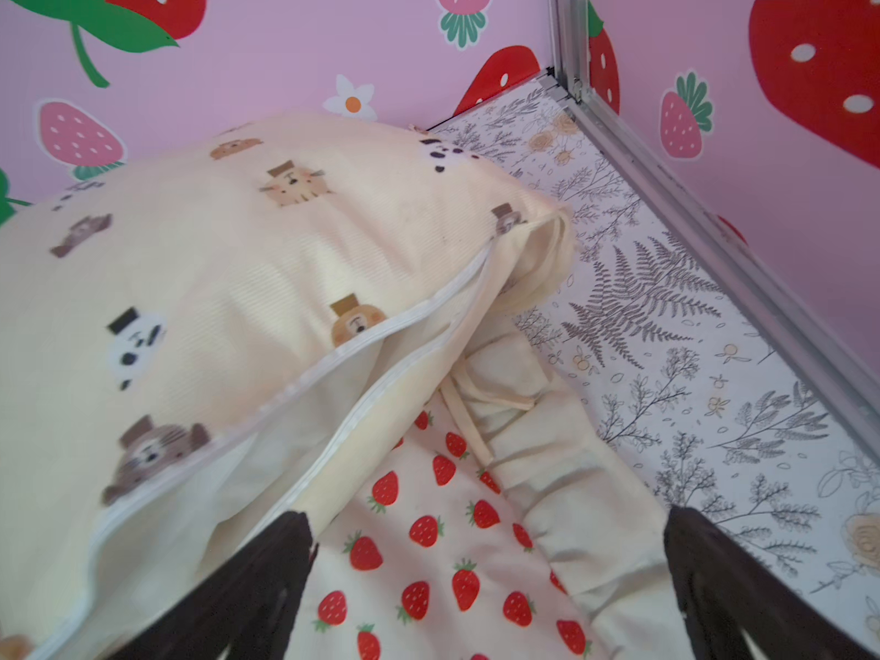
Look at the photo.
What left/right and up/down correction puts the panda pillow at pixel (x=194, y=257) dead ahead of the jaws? 5.4 inches to the left, 1.5 inches up
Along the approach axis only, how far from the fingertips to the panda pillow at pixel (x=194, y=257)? around 4.1 inches
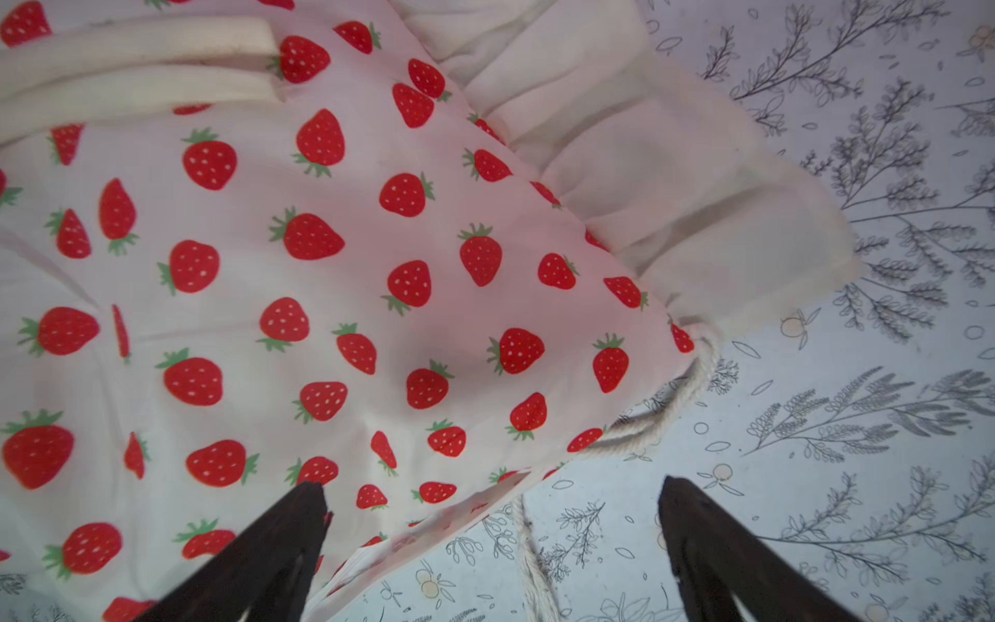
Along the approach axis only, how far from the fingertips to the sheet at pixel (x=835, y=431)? around 2.5 inches
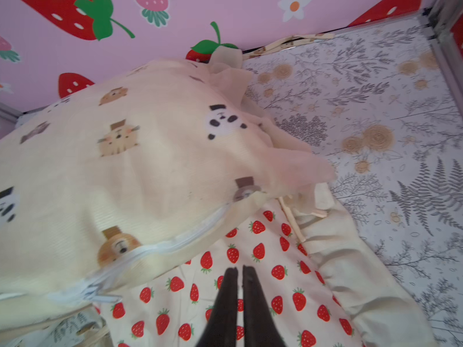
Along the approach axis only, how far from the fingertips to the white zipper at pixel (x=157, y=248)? around 1.1 inches
